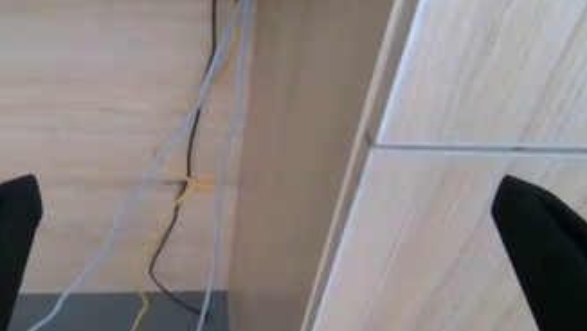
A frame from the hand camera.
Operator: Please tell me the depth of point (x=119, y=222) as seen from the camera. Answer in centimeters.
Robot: 110.2 centimeters
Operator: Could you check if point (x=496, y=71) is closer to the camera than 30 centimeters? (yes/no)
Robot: no
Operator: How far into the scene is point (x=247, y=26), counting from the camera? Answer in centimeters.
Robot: 82.9 centimeters
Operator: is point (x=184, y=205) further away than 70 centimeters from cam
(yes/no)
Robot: yes
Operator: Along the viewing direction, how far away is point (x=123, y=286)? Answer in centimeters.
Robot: 120.6 centimeters
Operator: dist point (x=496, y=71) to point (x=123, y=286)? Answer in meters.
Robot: 1.023 meters
